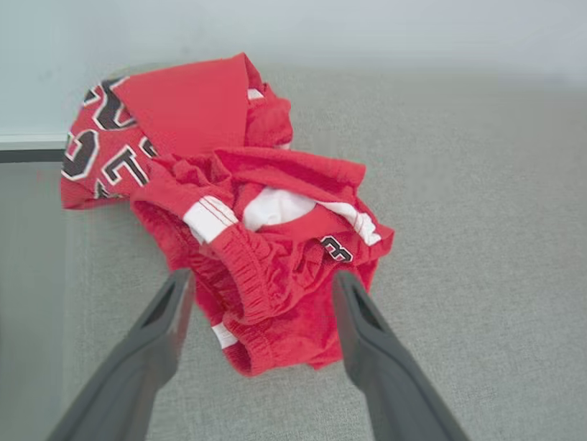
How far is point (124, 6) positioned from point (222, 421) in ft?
1.558

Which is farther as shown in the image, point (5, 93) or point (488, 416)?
point (5, 93)

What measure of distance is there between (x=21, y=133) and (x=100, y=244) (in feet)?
1.551

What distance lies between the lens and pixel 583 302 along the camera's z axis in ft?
1.122

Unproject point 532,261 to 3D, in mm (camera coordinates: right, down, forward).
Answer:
(231, 40, 352)

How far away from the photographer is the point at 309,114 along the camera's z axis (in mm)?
379

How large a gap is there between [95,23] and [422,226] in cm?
46.0

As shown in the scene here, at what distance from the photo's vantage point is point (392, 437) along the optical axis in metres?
0.064

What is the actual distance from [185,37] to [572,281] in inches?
20.93

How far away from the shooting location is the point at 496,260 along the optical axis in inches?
13.44

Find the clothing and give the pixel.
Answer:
[240, 207]

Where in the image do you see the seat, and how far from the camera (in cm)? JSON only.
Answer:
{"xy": [527, 257], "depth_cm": 35.2}

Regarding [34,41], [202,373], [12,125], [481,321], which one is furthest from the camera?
[12,125]

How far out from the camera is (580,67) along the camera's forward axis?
607mm

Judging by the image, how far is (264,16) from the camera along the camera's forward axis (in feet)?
1.544

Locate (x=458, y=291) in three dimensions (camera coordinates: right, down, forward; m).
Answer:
(0.144, 0.063, 0.314)

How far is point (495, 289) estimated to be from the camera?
32.4 cm

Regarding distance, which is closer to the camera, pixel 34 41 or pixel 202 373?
pixel 202 373

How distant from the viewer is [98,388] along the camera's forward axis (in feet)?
0.197
